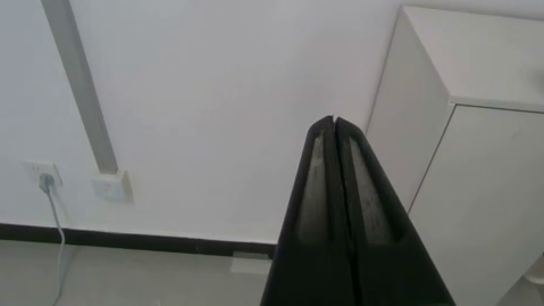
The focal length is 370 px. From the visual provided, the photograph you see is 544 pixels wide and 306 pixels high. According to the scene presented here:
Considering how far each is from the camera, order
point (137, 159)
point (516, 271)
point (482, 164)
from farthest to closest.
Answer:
point (137, 159) → point (516, 271) → point (482, 164)

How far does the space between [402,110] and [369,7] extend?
127mm

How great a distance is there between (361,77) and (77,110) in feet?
1.201

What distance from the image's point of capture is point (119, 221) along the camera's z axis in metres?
0.645

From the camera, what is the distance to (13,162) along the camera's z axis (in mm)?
571

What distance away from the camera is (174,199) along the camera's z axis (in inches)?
23.71

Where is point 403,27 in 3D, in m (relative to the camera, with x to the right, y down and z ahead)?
(0.130, -0.124, 0.353)

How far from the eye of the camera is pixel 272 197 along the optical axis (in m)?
0.588

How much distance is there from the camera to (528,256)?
36.5 centimetres

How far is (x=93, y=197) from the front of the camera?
24.02 inches

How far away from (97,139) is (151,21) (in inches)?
7.55

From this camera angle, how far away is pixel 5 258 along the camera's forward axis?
67.2 cm

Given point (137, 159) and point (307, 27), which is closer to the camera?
point (307, 27)

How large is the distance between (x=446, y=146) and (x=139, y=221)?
53.1cm

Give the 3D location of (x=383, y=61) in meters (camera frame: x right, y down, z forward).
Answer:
(0.131, -0.107, 0.422)

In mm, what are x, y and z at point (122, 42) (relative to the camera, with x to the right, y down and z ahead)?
(-170, -126, 433)

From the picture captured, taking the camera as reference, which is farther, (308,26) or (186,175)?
(186,175)

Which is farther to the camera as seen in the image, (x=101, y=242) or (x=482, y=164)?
(x=101, y=242)

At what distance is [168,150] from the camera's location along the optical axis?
1.756 feet

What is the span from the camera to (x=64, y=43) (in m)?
0.425

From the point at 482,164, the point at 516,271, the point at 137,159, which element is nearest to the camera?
the point at 482,164

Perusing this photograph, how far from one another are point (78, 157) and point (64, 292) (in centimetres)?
24.6

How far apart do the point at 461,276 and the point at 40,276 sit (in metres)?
0.653
